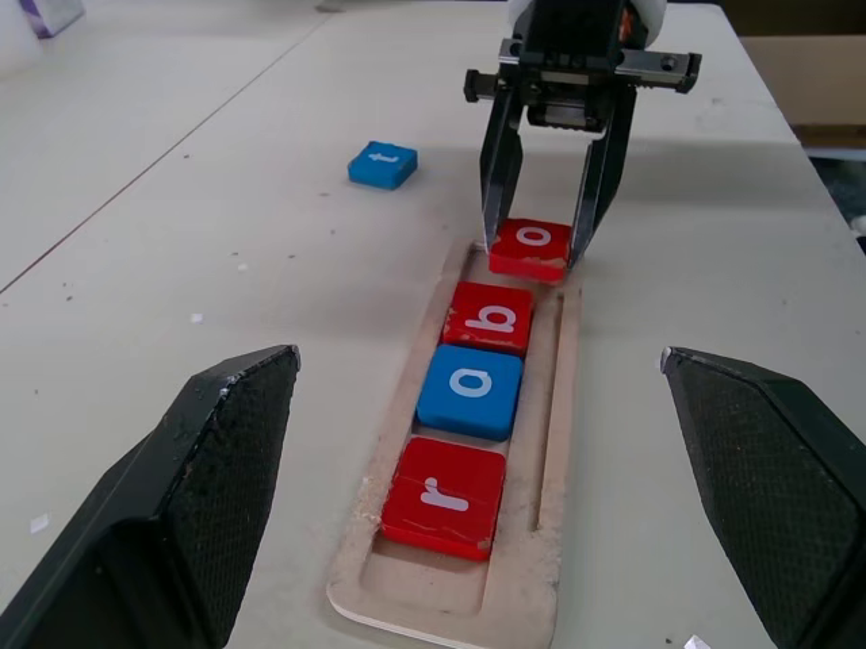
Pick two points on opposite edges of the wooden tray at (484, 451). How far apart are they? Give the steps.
Real size: about 5.7 cm
Edge pixels: (383, 423), (565, 475)
Size in pixels = sqrt((565 - 383)^2 + (475 - 423)^2) = 189 px
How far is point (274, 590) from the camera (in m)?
0.135
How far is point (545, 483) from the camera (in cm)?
15.3
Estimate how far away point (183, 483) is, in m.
0.060
